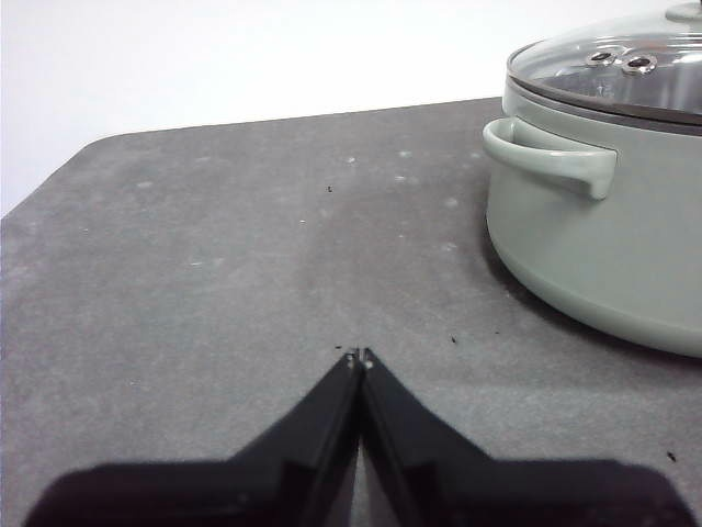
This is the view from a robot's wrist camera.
dist the spot at x=600, y=329 to the spot at x=653, y=154?
A) 11.2 cm B) 20.9 cm C) 39.1 cm D) 6.0 cm
A)
Of the spot at x=600, y=329 and the spot at x=342, y=21, which sits deeper in the scene?
A) the spot at x=600, y=329 B) the spot at x=342, y=21
B)
Tell me the distance from the viewpoint to the spot at x=102, y=232.
A) 47.0 cm B) 30.8 cm
A)
Estimate the camera's range to the spot at x=653, y=154.
A) 49.1 cm B) 22.4 cm
B)
How far is the spot at x=342, y=21 to the spot at x=102, y=232?
A) 63.1 cm B) 91.5 cm C) 43.5 cm
C)
Depth of the spot at x=359, y=27 from the viewer?
A) 40.1 cm B) 69.8 cm C) 121.4 cm D) 211.2 cm
B)
